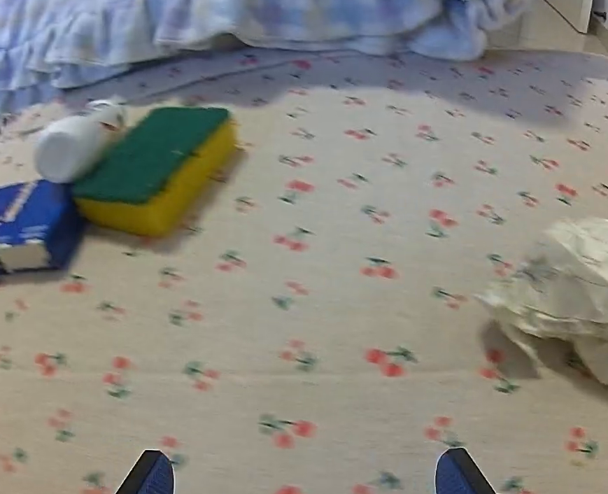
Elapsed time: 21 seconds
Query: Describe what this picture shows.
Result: Above a gripper's two dark tips, a cherry-print cloth holds a sponge, a blue box, a white bottle and a crumpled pale item, with blue checked fabric behind.
Query: How far would I have to move to get from the blue box at pixel (23, 231) to the spot at pixel (203, 245) in a straight line?
Result: 10.4 cm
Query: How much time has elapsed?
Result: 21 seconds have elapsed.
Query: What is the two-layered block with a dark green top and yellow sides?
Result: A scouring sponge.
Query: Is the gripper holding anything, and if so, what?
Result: Nothing, it's empty.
